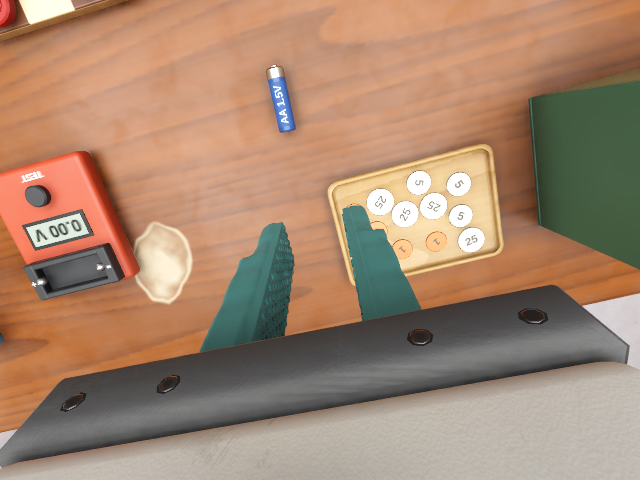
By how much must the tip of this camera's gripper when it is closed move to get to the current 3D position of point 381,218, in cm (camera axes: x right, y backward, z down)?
(5.5, -12.7, -1.7)

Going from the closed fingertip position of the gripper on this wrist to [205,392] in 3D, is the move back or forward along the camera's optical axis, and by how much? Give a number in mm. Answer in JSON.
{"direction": "back", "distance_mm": 119}

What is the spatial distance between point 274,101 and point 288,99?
11 mm

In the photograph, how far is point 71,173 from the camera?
0.948ft

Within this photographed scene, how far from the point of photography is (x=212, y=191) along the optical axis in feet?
1.019

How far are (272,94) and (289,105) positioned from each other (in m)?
0.015

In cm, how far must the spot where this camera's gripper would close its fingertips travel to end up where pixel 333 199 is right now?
12.2

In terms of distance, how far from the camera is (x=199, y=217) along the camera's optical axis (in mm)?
318

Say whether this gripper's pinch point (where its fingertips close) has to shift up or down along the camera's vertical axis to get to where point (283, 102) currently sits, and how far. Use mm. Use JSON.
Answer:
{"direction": "up", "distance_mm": 105}

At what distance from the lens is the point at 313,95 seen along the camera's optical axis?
0.941 ft

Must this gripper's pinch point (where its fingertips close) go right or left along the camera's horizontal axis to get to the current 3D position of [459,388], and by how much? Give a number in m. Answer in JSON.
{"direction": "right", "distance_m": 0.023}

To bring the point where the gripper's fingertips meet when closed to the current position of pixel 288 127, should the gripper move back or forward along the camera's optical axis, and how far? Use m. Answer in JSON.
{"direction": "forward", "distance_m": 0.095}

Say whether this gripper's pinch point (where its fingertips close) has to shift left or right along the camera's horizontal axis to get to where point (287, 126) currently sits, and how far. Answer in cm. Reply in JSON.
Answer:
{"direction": "left", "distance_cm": 2.4}

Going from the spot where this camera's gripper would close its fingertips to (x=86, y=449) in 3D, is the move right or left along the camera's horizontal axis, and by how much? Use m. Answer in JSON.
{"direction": "left", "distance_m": 0.040}

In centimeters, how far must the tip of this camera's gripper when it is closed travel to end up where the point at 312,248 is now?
14.0

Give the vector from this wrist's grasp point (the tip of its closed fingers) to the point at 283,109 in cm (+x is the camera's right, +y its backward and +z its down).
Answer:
(-2.7, -9.1, -10.0)

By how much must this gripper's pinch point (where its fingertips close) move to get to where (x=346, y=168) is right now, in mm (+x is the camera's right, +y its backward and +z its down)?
(24, -118, -59)

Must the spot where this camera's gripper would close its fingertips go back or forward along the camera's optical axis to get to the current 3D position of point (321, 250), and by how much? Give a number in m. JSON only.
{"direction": "forward", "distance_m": 0.140}

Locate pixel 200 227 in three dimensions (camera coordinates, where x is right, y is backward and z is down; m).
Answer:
(-0.108, -0.320, -0.011)

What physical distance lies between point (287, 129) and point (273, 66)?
0.047 meters
